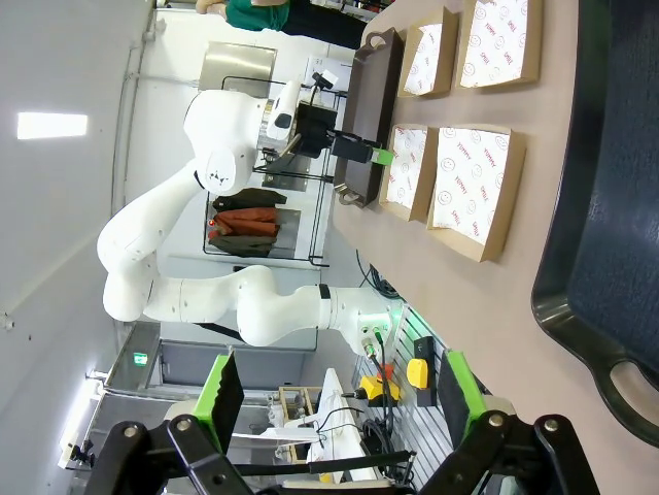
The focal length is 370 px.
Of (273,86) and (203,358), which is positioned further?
(203,358)

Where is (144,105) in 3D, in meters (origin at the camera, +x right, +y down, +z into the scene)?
(-2.125, -1.718, 3.661)

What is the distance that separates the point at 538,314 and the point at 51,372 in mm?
3205

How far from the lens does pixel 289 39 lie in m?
3.793

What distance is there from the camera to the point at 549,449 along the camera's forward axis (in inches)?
2.98

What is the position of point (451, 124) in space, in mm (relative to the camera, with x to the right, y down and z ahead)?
(173, -189, 494)

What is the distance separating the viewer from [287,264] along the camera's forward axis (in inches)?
171.71

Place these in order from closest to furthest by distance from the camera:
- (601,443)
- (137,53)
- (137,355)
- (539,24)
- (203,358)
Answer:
1. (601,443)
2. (539,24)
3. (137,53)
4. (137,355)
5. (203,358)

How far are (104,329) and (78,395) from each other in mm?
900

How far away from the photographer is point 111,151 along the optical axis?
3.295m

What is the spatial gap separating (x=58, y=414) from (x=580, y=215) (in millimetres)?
3424

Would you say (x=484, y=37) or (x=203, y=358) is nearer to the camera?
(x=484, y=37)

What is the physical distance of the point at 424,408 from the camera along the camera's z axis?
74.6cm

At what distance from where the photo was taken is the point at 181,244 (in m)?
4.039

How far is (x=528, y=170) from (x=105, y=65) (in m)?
3.686

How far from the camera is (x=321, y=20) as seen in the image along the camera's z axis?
2384mm

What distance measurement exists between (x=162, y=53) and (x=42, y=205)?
8.086ft

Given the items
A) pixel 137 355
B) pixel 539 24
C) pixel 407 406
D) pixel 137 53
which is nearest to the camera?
pixel 539 24

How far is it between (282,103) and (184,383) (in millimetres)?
4453

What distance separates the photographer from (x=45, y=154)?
2031 mm

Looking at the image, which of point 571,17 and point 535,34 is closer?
point 571,17

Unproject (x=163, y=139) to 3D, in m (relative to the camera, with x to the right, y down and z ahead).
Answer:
(-1.899, -1.320, 3.803)

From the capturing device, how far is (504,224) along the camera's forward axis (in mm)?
374
